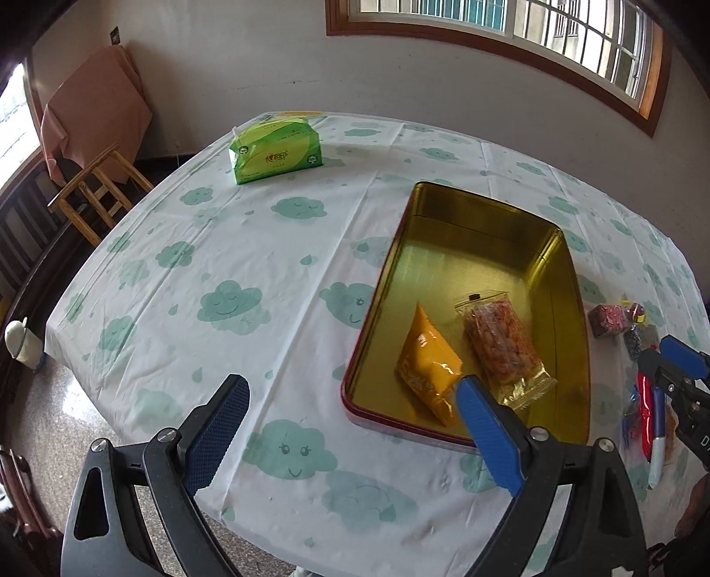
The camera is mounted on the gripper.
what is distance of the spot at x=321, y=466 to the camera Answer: Maybe 16.3 centimetres.
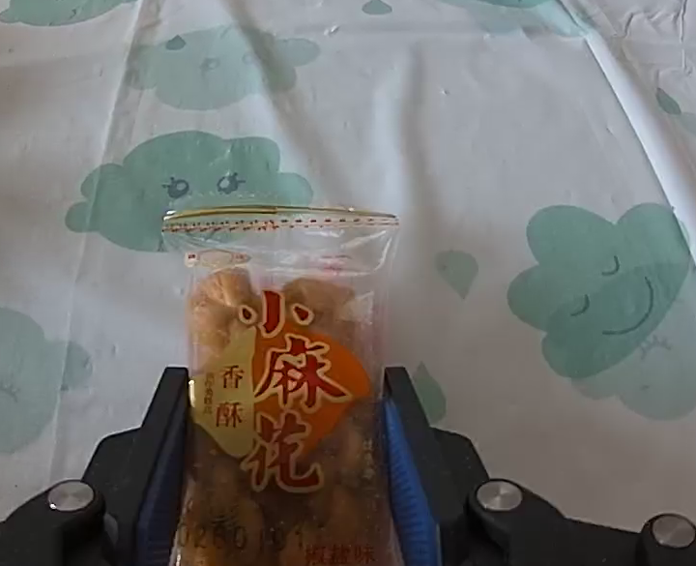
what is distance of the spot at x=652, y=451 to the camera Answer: Maybe 12.7 centimetres.
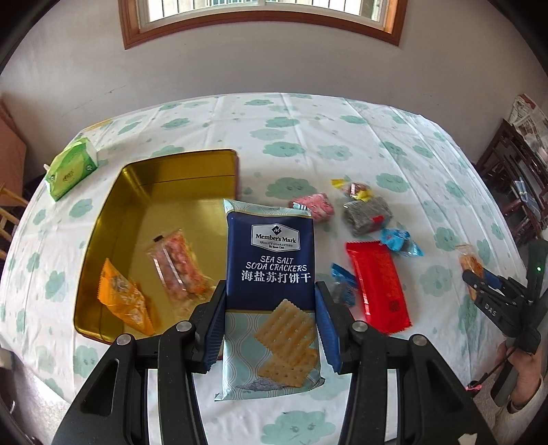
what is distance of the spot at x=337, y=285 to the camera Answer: Maybe 20.3 centimetres.
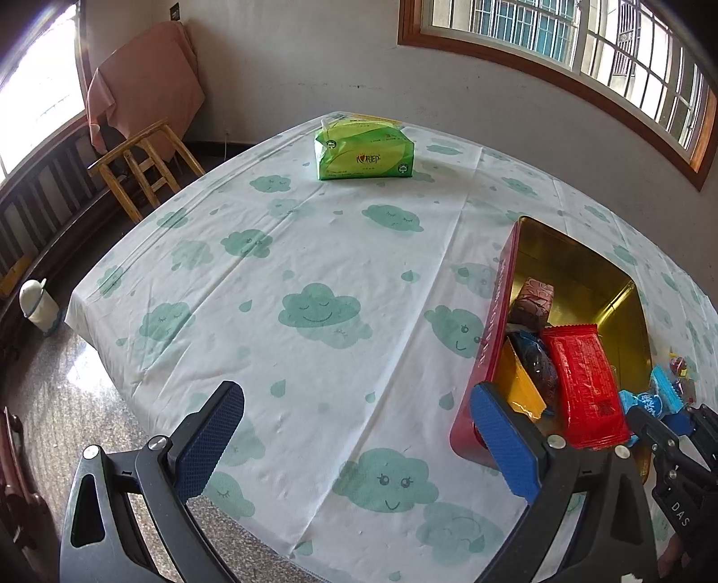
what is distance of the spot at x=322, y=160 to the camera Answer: Maybe 32.8 centimetres.
